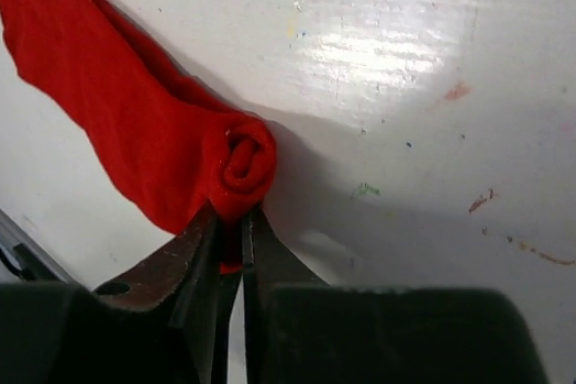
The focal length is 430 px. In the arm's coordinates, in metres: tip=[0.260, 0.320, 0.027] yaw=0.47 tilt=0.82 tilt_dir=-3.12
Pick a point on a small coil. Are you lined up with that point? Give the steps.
Small coil: at (248, 158)
Going straight down, the gripper lands at: (232, 209)
Offset right in the picture ≈ 0.001 m
Offset up in the picture ≈ 0.018 m
Picture right, in the arm's axes = (cos(yaw), sin(yaw)) = (cos(0.47), sin(0.47)) = (0.892, 0.453)
Picture up, in the arm's axes = (-sin(yaw), cos(yaw)) = (-0.453, 0.892)
Move = offset right × picture right + offset up × picture up = 0.001 × (0.892, 0.453) + 0.018 × (-0.453, 0.892) = (-0.007, 0.017) m
Goal = tip + move = (0.260, 0.320) + (-0.007, 0.017) = (0.253, 0.337) m
Length of the move = √((-0.007)² + 0.017²) = 0.018 m
Lined up (within 0.02 m)? 0.018 < 0.02, so yes
